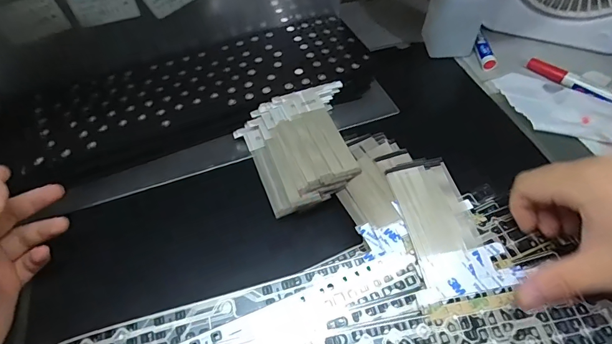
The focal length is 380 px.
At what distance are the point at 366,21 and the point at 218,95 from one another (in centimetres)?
25.7

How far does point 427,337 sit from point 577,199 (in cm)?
12.9

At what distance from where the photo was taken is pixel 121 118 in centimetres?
39.6

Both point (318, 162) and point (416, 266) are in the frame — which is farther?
point (318, 162)

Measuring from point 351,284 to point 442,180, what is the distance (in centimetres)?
11.6

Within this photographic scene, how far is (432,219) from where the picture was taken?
0.293m

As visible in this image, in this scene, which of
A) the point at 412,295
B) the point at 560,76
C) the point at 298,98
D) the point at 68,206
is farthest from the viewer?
the point at 560,76

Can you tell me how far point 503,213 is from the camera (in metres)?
0.301

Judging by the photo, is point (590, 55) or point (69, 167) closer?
point (69, 167)

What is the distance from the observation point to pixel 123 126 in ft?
1.277

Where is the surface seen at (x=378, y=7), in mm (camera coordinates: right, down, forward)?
(106, -240, 563)

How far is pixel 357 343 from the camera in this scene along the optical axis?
0.812 ft

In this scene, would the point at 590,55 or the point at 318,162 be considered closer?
the point at 318,162

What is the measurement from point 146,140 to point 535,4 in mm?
481

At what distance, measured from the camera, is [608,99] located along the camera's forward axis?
42.1 cm

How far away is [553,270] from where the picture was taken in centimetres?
24.0

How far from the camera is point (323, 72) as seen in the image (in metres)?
0.421

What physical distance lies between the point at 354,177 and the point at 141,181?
0.203 metres

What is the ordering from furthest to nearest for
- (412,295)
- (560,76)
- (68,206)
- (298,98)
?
(560,76)
(298,98)
(68,206)
(412,295)

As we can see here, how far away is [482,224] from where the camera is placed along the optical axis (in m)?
0.297

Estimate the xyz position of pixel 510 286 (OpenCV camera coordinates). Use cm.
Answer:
(14.0, 7.8, 26.4)

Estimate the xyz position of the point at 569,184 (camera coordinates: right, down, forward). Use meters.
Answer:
(0.169, 0.008, 0.247)

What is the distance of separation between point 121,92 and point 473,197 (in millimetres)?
373
